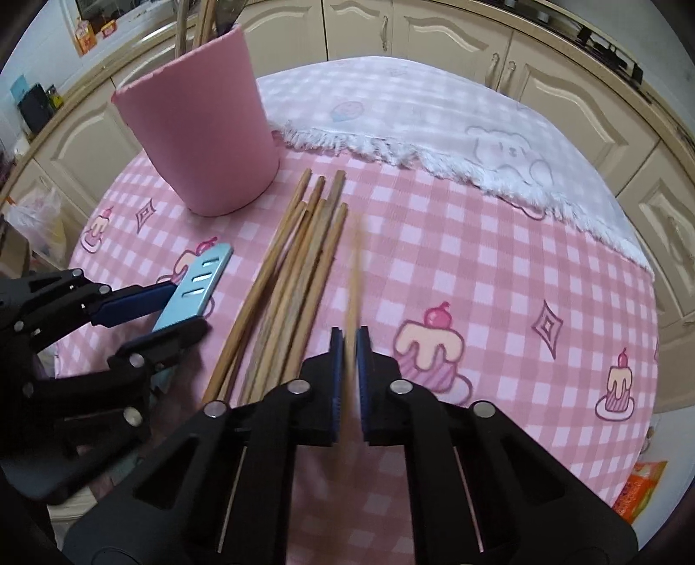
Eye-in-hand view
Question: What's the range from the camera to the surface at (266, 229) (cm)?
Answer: 15.9

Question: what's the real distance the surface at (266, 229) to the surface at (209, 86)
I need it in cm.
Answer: 9.2

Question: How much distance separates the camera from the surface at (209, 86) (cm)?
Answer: 9.3

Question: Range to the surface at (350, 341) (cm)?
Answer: 12.6

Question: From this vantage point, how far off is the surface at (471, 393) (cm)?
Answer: 11.3

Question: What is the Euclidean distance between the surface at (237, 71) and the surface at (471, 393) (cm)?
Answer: 20.0

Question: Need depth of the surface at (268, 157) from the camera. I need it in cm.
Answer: 16.2

